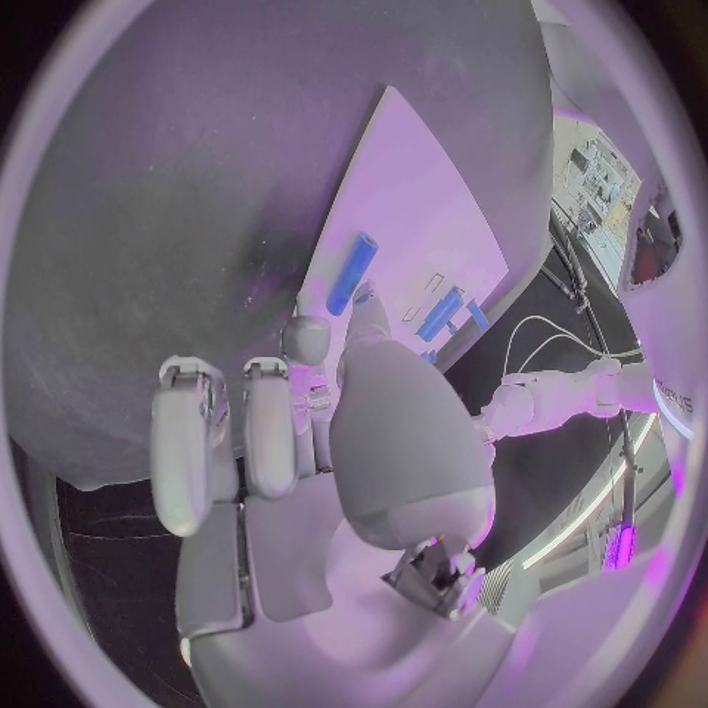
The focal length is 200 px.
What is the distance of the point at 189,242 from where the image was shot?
2.93 inches

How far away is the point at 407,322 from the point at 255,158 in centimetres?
19.5

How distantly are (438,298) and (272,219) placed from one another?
0.606 feet

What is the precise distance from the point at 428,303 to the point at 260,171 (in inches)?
7.45

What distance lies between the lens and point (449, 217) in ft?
0.47

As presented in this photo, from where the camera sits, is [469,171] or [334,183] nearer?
[334,183]

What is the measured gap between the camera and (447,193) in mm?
124

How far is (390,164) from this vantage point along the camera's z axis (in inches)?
3.68

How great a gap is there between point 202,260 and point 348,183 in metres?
0.09

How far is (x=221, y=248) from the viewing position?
0.09m

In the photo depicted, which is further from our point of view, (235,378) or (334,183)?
(235,378)

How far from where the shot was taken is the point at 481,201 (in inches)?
5.72

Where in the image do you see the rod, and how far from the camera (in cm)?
(353, 272), 12.2 cm

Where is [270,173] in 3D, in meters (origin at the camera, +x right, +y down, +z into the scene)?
(-0.036, -0.067, 0.074)

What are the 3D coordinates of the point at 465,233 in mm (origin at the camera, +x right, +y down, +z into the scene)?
(120, -98, 168)

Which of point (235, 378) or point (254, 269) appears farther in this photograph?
point (235, 378)

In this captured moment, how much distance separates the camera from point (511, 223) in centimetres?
19.5

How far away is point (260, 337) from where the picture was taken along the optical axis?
0.489ft
